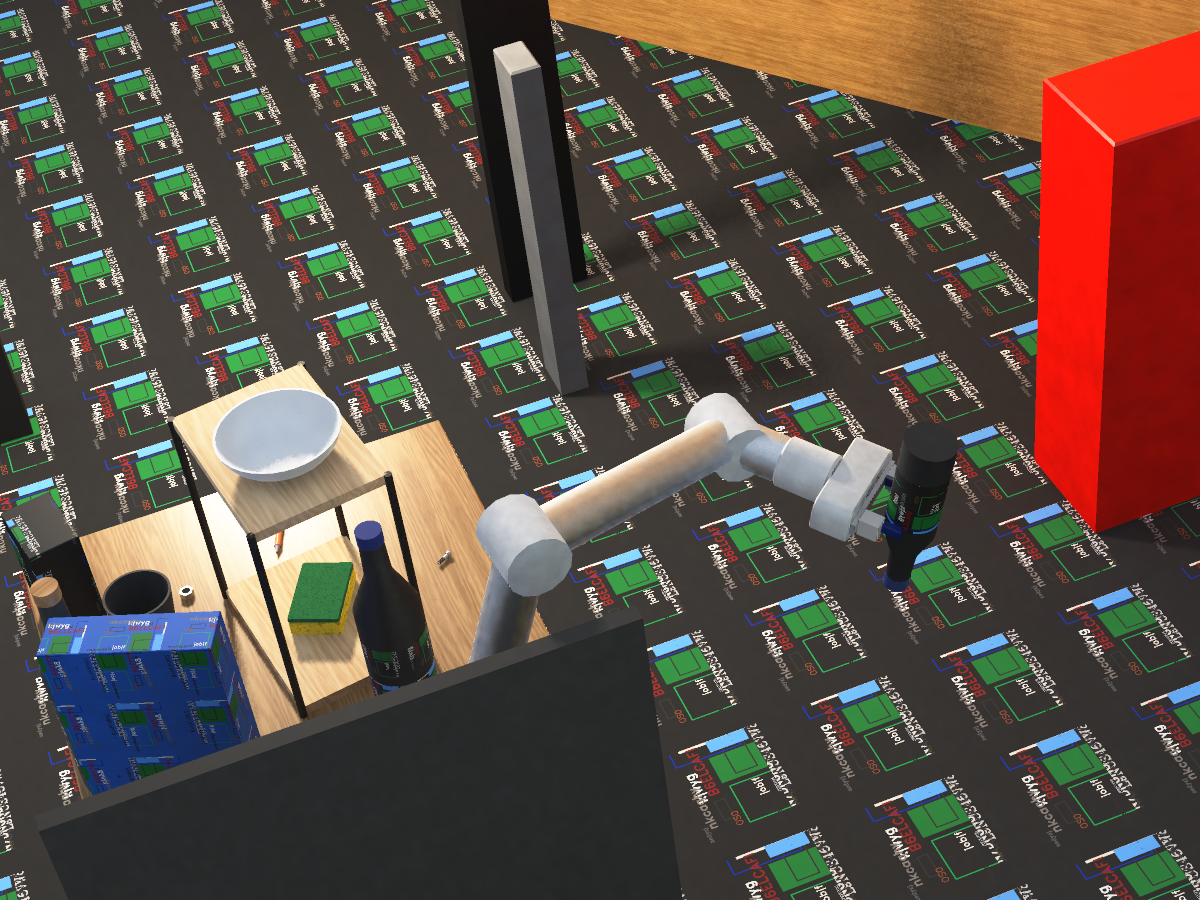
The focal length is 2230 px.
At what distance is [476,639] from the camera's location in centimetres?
229.0

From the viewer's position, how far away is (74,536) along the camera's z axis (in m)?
2.626

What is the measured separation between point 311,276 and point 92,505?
0.763 m

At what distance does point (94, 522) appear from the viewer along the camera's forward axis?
4218mm

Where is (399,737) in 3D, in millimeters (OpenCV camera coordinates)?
(-191, 274, 2122)

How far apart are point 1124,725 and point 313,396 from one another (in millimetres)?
1642

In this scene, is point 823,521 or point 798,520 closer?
point 823,521

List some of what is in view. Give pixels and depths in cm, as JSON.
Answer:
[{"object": "bottle", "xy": [389, 618], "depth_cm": 243.1}]

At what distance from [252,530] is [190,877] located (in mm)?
431

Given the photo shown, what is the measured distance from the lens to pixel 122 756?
2415 mm

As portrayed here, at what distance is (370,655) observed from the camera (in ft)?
8.115

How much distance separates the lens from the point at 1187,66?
3.497m

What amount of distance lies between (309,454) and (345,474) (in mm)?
55

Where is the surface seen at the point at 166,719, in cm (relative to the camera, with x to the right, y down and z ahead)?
(-46.2, 28.7, 237.0)

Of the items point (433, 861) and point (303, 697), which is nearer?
point (433, 861)

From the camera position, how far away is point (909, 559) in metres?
2.511

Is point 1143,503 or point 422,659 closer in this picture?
point 422,659

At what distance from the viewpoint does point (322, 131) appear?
203.13 inches
